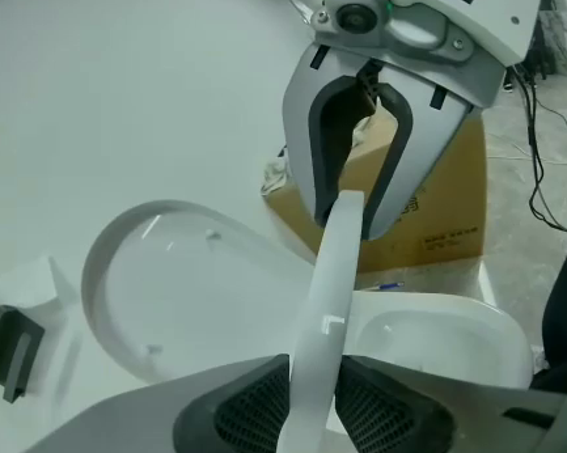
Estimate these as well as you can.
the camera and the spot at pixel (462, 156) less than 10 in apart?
No

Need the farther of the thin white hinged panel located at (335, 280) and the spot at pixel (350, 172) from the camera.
The spot at pixel (350, 172)

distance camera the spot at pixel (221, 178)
Approx. 28.9 in

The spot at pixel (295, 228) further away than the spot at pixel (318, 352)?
Yes

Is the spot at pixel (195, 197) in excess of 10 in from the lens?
Yes

